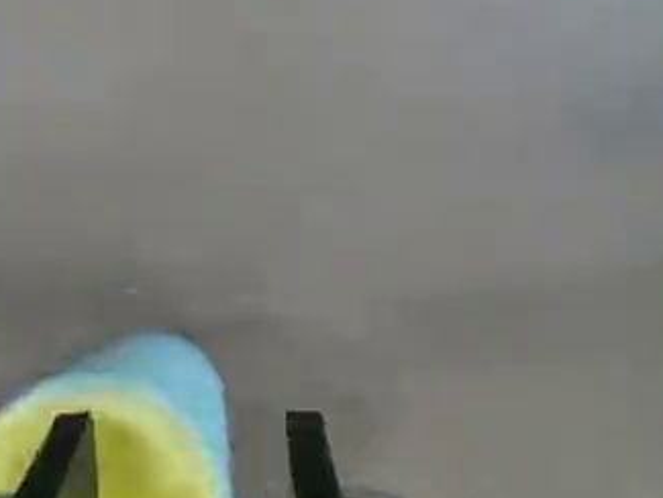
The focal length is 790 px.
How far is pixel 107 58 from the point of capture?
28.9 cm

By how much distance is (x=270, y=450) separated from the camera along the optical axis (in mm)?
319

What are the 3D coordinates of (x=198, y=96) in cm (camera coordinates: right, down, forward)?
(-5.0, -5.8, 29.2)

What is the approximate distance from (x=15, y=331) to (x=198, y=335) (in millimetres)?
74

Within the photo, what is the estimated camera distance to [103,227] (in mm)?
301

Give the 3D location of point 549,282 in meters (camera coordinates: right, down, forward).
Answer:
(0.081, 0.012, 0.310)

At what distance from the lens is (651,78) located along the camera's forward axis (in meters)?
0.297

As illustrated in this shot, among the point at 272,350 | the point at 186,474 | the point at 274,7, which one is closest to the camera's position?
the point at 186,474

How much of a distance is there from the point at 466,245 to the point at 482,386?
0.055m

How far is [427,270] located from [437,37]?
0.087 metres

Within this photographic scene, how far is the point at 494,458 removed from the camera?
0.322 meters

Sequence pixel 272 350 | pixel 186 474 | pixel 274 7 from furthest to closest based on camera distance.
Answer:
1. pixel 272 350
2. pixel 274 7
3. pixel 186 474

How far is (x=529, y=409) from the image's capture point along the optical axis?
0.319m

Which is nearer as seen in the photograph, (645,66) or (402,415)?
(645,66)

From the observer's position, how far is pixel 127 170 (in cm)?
29.7

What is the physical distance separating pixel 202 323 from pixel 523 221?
0.127m

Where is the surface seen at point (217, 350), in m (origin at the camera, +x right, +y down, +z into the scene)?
(-0.045, 0.039, 0.311)

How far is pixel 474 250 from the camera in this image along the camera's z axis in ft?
1.006

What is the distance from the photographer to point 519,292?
0.310 metres

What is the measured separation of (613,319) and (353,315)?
96 millimetres

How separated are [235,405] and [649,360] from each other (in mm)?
157

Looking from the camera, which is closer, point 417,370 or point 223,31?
point 223,31
